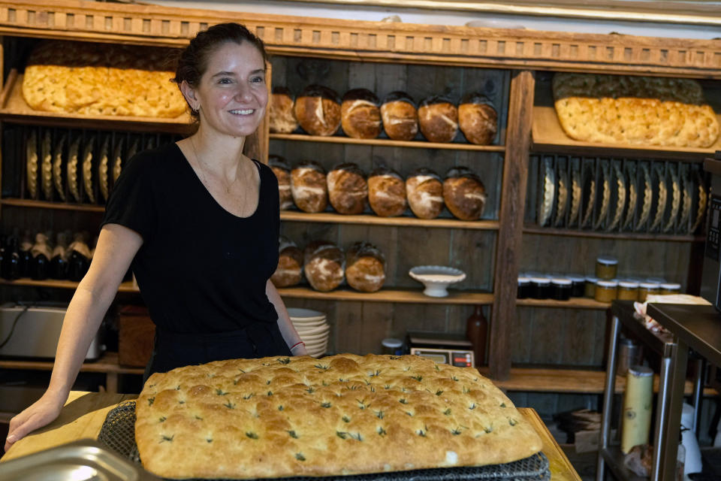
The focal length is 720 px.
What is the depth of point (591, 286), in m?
3.623
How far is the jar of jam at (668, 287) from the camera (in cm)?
354.4
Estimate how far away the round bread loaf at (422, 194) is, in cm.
339.6
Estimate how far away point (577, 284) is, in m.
3.611
